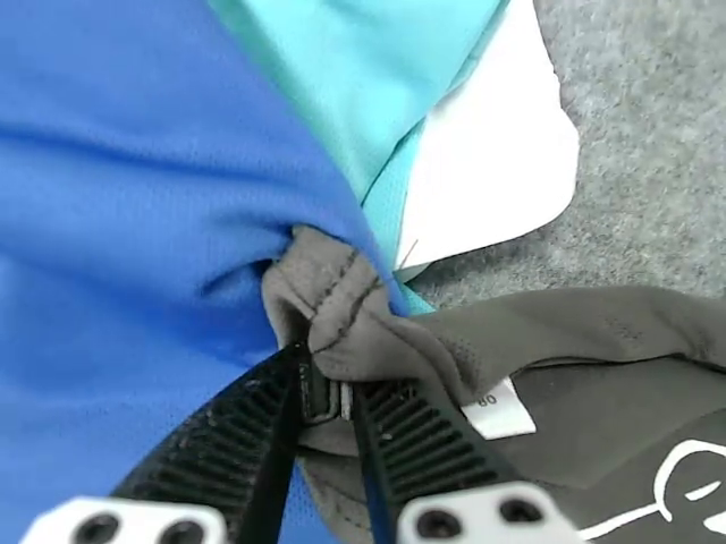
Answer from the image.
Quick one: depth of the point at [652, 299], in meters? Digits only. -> 0.135
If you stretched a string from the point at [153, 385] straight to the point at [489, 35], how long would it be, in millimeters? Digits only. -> 116
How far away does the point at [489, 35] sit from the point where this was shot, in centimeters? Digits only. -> 11.9
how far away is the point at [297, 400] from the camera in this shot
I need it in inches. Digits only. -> 4.5
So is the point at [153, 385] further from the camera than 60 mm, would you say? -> yep
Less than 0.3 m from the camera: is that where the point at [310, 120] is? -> yep
